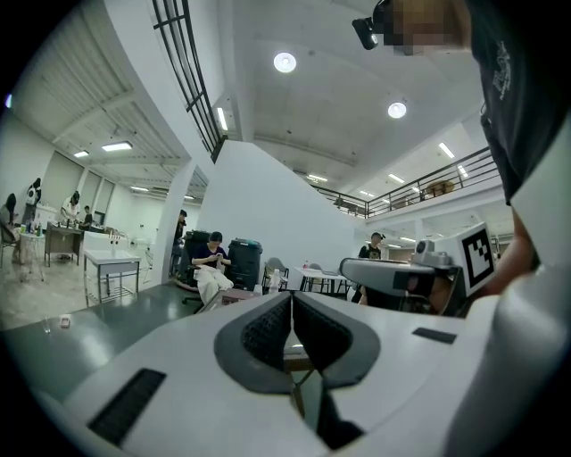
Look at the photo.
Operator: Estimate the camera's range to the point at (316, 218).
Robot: Approximately 336.5 cm.
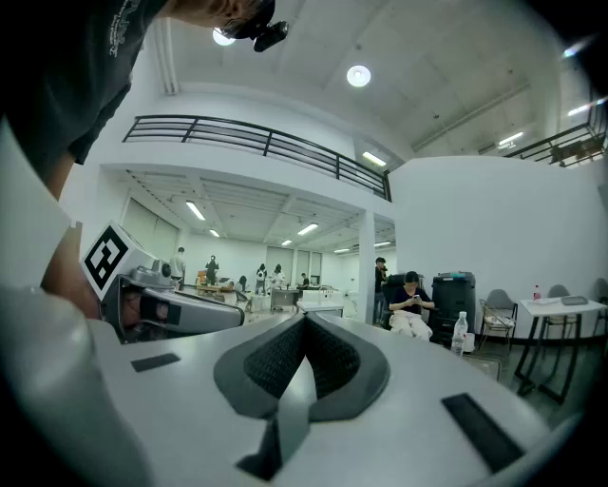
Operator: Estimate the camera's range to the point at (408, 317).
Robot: Approximately 132.5 cm.
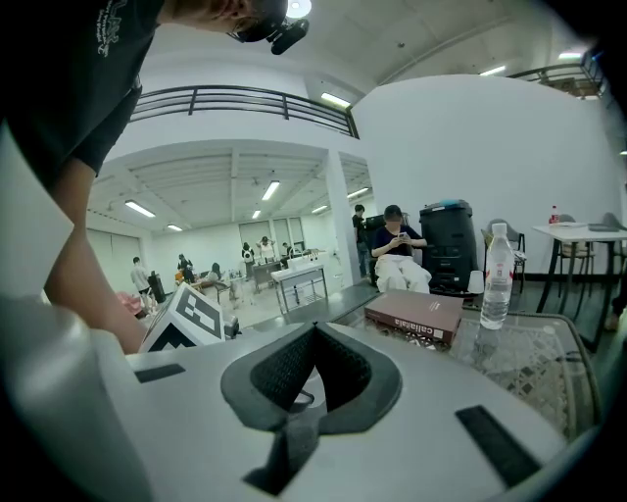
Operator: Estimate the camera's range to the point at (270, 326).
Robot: Approximately 157.6 cm.
